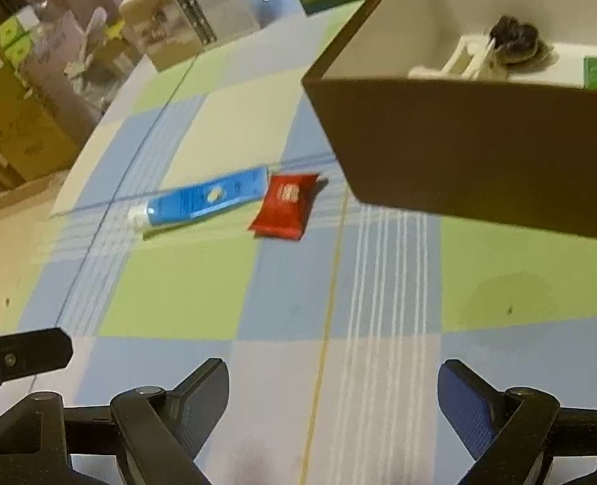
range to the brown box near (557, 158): 23.5 cm
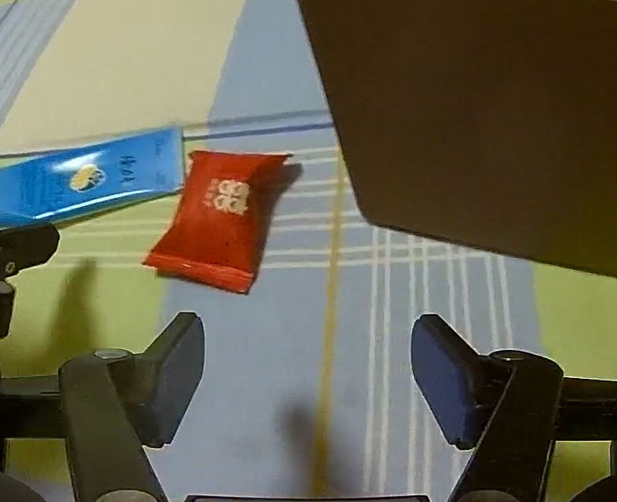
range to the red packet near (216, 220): 24.6 cm
